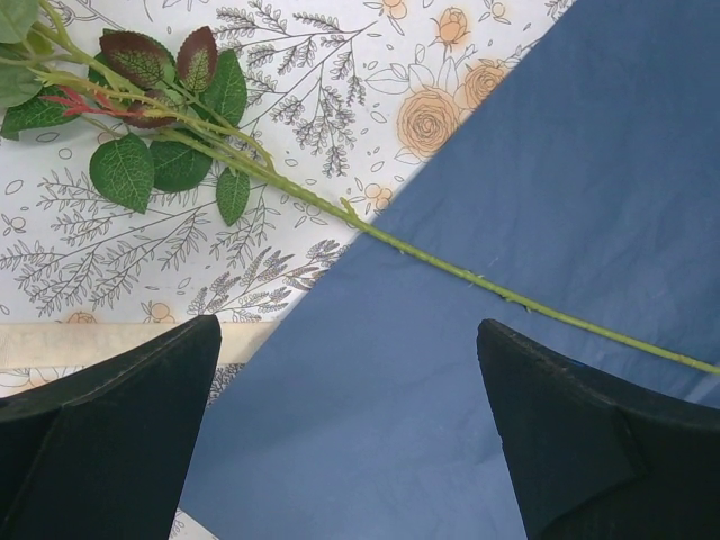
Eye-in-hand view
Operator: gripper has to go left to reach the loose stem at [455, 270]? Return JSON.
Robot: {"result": false}
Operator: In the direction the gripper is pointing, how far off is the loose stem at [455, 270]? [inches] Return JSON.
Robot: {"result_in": 4}
